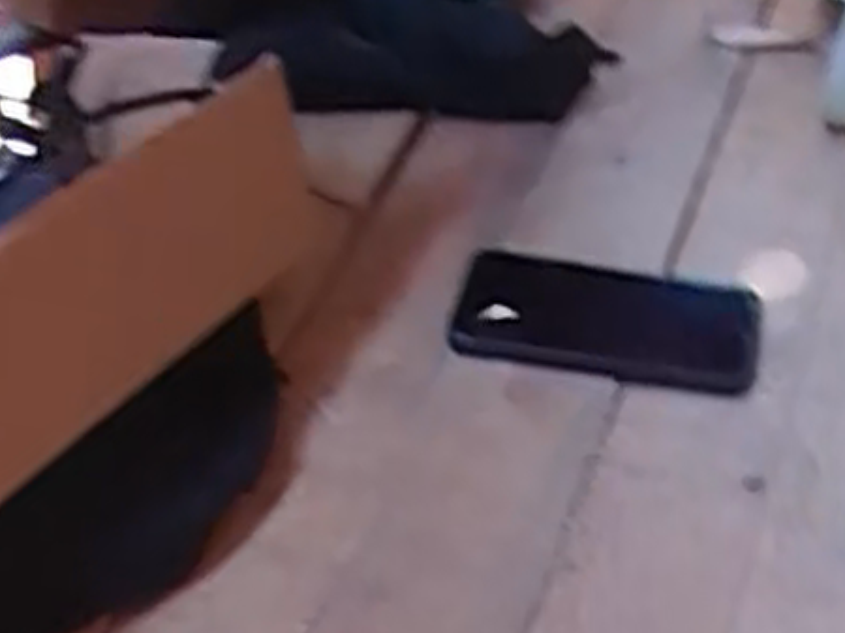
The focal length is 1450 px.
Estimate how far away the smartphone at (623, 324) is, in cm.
77.1
